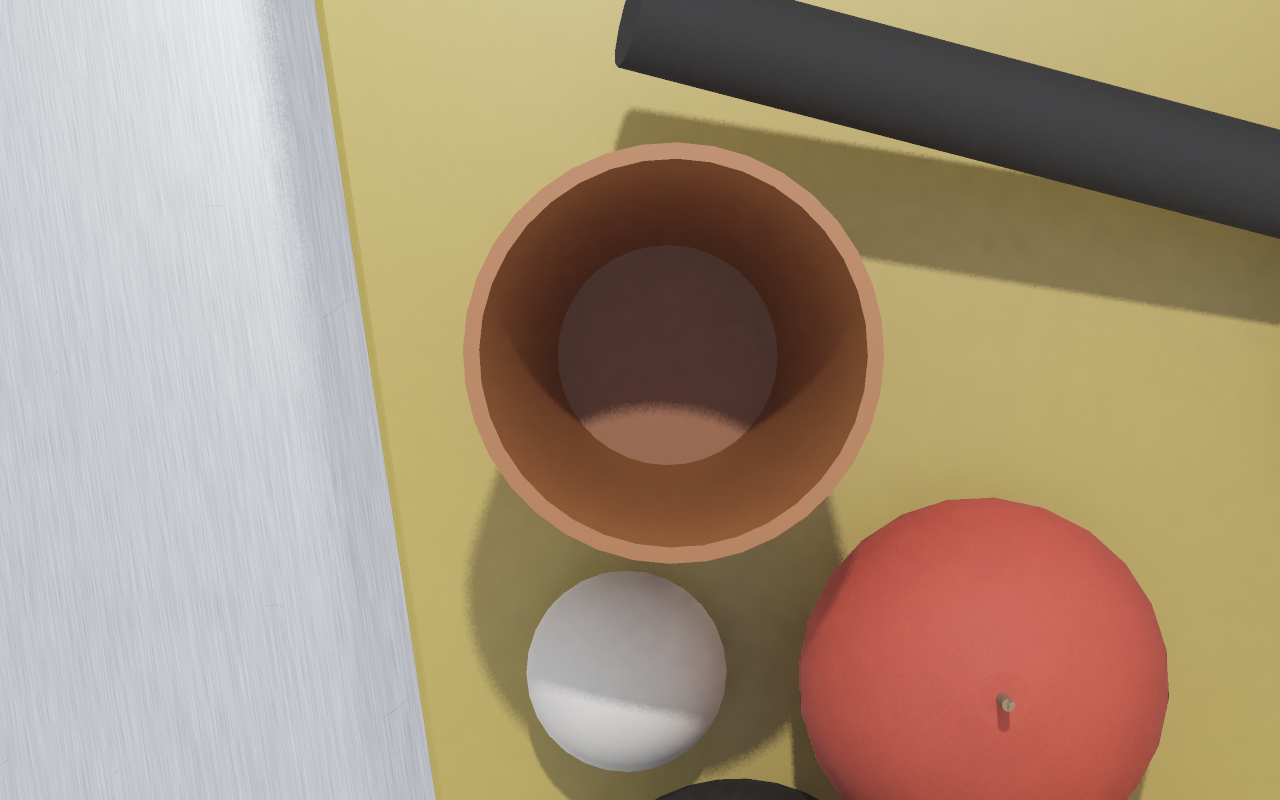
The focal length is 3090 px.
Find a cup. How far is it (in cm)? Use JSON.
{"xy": [673, 353], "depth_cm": 67.8}
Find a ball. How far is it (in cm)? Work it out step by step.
Pixel: (626, 671)
Opposite edges: (556, 601), (696, 741)
Apparent size = √((696 - 556)² + (741 - 601)²) = 198 px
True size ≈ 4.2 cm
Distance from the camera = focal length × true size / apparent size = 3090 × 4.2 / 198 = 65.5 cm
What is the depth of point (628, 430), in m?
0.678
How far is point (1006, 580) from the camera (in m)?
0.617
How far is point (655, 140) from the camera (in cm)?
68.1
